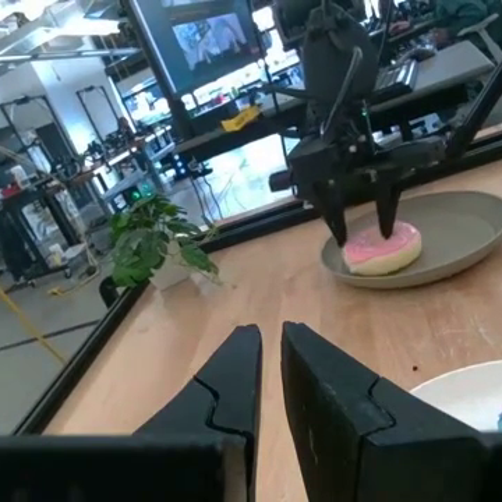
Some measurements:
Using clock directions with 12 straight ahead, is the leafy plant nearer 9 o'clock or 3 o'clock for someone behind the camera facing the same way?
9 o'clock
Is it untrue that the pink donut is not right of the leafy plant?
yes
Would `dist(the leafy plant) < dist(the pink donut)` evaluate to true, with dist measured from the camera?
no
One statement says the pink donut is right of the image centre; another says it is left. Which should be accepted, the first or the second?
the first
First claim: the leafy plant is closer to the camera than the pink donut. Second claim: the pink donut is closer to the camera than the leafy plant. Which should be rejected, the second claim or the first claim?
the first claim
